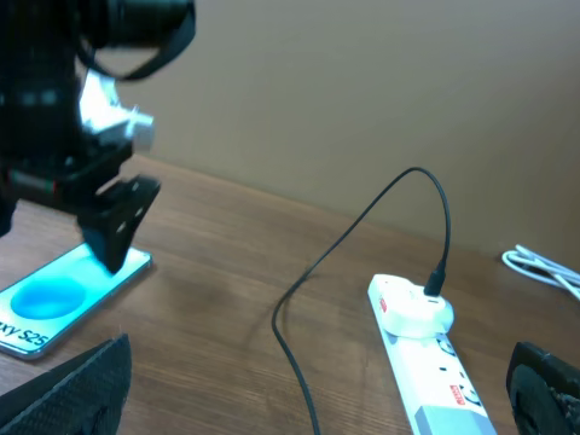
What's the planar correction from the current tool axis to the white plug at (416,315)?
Right 8.7cm and down 16.2cm.
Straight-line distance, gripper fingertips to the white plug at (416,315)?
28.6cm.
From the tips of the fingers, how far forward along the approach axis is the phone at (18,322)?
15.6cm.
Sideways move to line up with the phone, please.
Left 22.5cm.
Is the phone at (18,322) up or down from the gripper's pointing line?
Down.
